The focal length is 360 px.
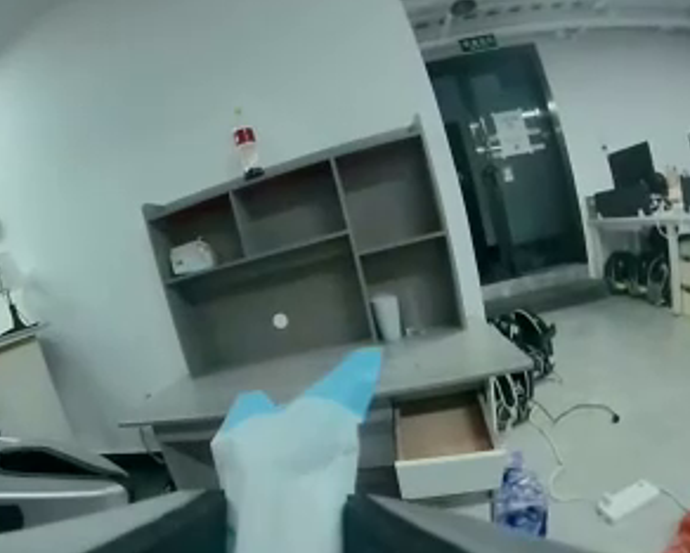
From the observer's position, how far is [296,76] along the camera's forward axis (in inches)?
42.16

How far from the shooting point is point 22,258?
123.2 centimetres

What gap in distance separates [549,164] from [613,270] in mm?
1248

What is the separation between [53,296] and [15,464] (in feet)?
4.933

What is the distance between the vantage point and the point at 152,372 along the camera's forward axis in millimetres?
1207

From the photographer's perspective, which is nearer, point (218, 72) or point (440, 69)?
point (218, 72)

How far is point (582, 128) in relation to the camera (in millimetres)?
3396

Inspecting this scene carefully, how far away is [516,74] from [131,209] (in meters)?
3.965

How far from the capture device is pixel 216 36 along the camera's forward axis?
1.075m

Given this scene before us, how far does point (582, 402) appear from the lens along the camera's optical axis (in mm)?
1640

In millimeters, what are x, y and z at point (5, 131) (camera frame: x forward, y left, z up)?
(1185, 1546, 744)

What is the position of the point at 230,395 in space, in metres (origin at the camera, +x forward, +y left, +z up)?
(0.852, 0.294, -0.309)

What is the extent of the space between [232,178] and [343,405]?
1150 mm

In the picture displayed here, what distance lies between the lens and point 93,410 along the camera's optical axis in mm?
1249

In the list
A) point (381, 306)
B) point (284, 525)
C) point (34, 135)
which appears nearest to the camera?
point (284, 525)

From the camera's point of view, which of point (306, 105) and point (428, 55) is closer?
point (306, 105)

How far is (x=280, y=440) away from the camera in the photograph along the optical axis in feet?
0.271

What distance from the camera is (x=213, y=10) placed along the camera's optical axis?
41.96 inches

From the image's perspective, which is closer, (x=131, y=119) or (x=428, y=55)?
(x=131, y=119)

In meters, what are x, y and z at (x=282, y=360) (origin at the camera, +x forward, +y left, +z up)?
(1.095, 0.197, -0.267)

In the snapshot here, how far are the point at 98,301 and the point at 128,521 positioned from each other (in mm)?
1476

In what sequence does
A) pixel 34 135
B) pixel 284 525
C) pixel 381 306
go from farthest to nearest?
pixel 34 135
pixel 381 306
pixel 284 525

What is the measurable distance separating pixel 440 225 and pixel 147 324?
42.20 inches
